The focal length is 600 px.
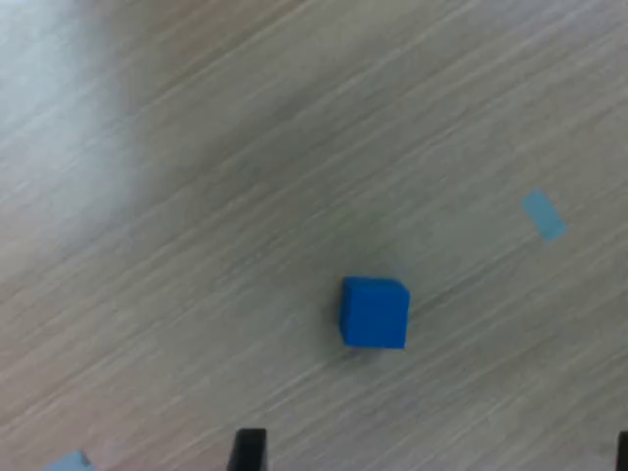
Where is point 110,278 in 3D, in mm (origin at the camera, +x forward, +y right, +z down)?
(268, -90, 18)

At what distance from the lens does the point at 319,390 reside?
281 millimetres

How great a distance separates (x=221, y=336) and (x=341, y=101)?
0.390 ft

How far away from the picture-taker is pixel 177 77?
0.258 meters

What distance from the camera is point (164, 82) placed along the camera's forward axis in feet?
0.846

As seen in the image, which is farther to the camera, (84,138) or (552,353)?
(552,353)

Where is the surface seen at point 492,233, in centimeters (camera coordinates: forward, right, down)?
(27.5, 8.2, -0.2)

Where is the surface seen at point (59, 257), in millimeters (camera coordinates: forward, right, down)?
(266, -112, 9)

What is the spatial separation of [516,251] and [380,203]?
0.220ft

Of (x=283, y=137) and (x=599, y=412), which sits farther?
(x=599, y=412)

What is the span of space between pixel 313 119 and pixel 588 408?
0.190 m

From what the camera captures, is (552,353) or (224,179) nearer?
(224,179)

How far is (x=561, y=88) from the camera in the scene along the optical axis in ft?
0.877

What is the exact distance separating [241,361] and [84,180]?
0.107 m

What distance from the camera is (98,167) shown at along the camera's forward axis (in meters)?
0.261

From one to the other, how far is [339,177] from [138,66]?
0.320 feet

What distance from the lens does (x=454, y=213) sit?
0.272 metres

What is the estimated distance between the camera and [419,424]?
28.6cm

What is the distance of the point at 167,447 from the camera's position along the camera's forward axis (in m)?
0.281

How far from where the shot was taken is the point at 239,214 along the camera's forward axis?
10.52 inches

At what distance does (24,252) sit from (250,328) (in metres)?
0.104
